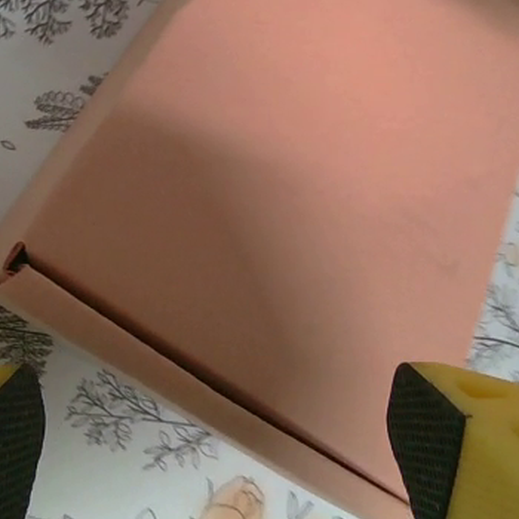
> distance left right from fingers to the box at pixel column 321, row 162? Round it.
Right: 2 centimeters.
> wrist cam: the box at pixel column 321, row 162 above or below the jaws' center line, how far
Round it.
Up: 2 centimeters.
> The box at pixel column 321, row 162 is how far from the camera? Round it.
12 centimeters.
